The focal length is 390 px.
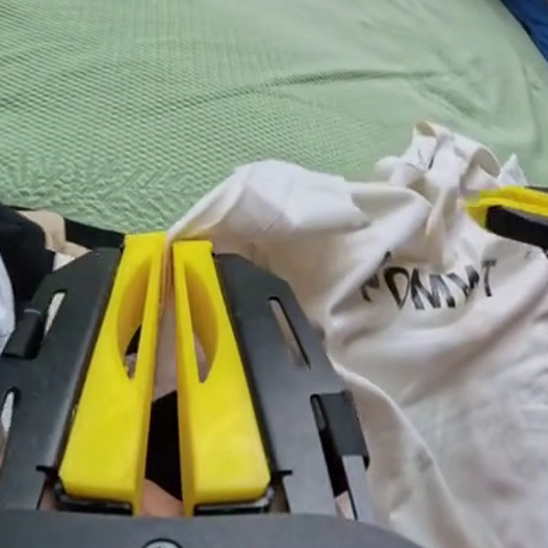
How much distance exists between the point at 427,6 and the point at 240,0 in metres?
0.533

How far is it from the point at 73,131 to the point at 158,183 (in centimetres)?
8.8

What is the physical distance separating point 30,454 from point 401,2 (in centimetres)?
91.1

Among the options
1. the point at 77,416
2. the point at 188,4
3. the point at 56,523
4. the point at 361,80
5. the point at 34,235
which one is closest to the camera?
the point at 56,523

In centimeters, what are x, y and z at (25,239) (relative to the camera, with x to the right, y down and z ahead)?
(-11.3, -1.6, 15.6)

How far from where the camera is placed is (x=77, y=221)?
0.251 m

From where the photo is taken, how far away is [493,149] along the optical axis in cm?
55.5

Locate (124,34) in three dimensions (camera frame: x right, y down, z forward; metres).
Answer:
(-0.146, -0.256, 0.348)

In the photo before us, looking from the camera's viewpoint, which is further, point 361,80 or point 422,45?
point 422,45

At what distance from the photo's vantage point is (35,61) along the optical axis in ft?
0.971

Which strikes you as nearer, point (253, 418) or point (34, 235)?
point (253, 418)

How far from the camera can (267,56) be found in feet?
1.361

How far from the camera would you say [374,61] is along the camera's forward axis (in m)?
0.522

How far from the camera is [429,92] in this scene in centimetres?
56.2

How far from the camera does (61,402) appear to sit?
0.067 m

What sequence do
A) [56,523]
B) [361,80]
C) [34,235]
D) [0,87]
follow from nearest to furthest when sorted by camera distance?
[56,523] → [34,235] → [0,87] → [361,80]

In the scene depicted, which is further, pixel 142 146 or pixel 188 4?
pixel 188 4

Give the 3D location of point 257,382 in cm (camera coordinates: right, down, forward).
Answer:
(-0.3, 2.3, 8.2)

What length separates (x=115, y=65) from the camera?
1.070 ft

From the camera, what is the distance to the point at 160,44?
1.177ft

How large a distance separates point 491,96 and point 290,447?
0.801 meters

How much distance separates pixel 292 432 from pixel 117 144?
288mm

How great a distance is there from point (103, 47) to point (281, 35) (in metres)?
0.229
